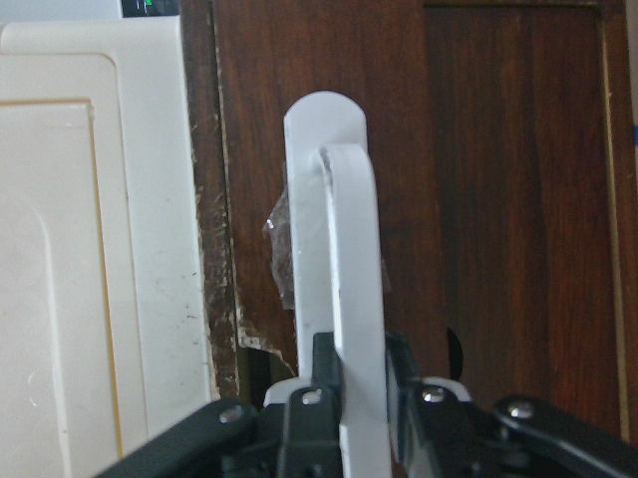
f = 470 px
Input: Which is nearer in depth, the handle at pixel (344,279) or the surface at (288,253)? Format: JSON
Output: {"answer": "handle at pixel (344,279)"}
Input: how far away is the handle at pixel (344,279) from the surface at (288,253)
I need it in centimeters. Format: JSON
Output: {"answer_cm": 5.0}
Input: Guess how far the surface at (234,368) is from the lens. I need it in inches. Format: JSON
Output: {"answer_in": 7.8}
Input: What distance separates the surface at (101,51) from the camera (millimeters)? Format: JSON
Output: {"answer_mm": 195}
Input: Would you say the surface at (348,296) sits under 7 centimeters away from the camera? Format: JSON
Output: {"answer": false}
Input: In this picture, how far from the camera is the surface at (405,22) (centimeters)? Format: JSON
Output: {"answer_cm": 20.1}
